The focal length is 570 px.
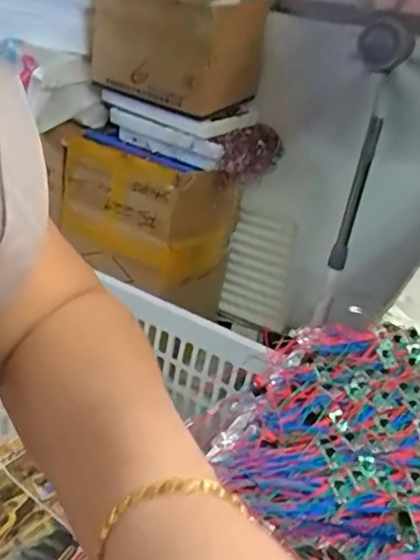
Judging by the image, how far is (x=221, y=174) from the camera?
4.804 feet

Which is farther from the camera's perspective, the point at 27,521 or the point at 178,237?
the point at 178,237

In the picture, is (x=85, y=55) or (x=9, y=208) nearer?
(x=9, y=208)

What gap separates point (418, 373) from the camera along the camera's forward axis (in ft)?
1.395

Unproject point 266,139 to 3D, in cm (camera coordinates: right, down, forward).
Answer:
(15.5, -38.3, 156.7)

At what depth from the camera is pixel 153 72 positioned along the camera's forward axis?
4.726 feet

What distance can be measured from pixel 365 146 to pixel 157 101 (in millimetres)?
532

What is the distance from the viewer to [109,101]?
1.540m

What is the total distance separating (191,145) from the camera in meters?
1.451

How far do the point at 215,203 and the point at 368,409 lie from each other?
1.133 metres

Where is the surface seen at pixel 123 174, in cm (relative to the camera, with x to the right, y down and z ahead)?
(-22.4, -27.0, 146.4)

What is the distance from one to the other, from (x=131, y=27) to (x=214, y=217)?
1.756 ft

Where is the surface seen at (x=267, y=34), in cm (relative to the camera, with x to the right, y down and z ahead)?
(16.6, -70.6, 164.8)

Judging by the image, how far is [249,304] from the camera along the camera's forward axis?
1.788 meters

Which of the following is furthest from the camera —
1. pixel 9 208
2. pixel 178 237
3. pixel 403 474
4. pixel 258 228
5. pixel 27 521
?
pixel 258 228

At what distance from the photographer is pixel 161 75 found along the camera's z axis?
1426 millimetres

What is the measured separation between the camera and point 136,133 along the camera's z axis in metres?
1.518

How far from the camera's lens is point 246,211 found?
177.8 centimetres

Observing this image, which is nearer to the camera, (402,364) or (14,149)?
(14,149)

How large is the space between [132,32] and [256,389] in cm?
130.5

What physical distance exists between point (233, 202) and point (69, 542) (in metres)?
0.870

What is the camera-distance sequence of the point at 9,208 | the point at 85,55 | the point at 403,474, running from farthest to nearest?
the point at 85,55, the point at 403,474, the point at 9,208

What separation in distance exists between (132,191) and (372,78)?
0.622 meters
